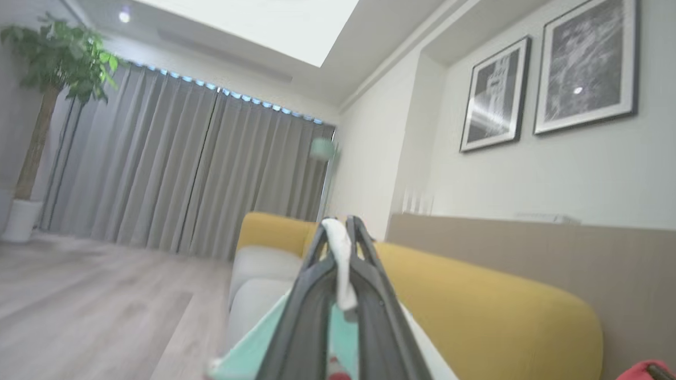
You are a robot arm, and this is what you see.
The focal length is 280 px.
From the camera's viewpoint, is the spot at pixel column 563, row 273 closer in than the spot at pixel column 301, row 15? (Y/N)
Y

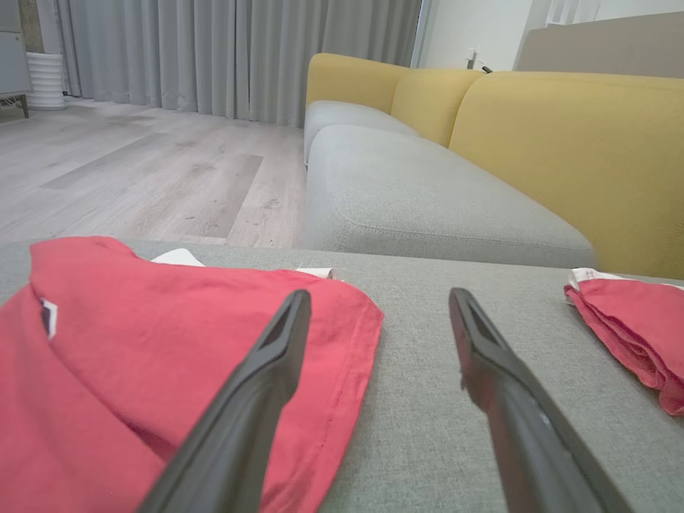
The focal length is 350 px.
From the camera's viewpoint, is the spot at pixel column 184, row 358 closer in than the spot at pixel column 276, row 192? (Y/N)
Y

